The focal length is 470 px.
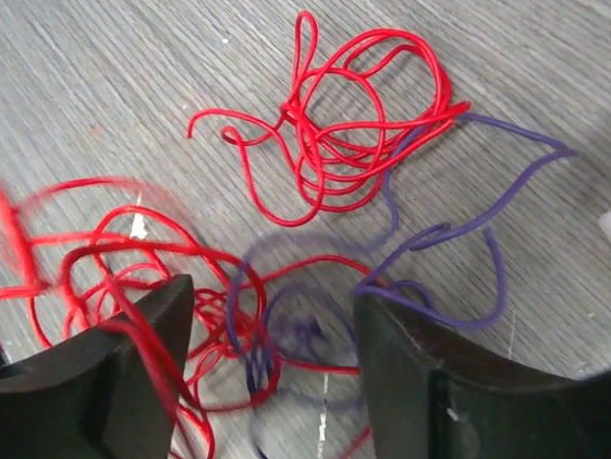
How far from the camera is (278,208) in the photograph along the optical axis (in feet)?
0.559

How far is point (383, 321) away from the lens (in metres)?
0.109

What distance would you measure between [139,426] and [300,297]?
8.0cm

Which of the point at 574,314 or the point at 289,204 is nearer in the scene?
the point at 574,314

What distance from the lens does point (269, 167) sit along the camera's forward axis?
0.566 ft

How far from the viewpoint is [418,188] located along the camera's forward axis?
0.153 meters

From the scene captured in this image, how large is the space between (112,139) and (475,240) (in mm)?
153

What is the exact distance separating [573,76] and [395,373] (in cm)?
10.3

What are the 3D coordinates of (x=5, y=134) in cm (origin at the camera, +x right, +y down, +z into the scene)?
(-15.1, -4.8, 22.8)

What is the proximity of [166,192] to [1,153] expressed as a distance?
108mm

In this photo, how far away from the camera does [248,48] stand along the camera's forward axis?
17.9cm

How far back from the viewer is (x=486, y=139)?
146 mm

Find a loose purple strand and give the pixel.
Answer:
(501, 203)

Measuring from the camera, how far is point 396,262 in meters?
0.154

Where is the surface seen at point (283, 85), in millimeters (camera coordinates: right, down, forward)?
(-8, -53, 173)

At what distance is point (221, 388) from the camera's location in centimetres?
17.4

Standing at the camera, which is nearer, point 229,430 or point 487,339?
point 487,339
